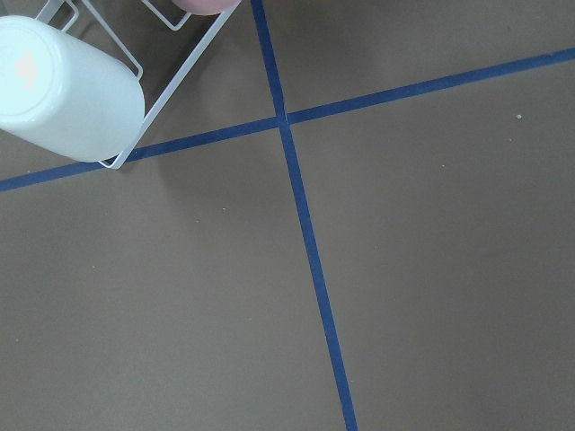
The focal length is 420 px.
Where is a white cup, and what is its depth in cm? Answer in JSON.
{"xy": [73, 101], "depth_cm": 21.1}
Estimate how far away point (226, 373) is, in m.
0.36
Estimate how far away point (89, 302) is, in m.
0.37
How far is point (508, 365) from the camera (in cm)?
35.8
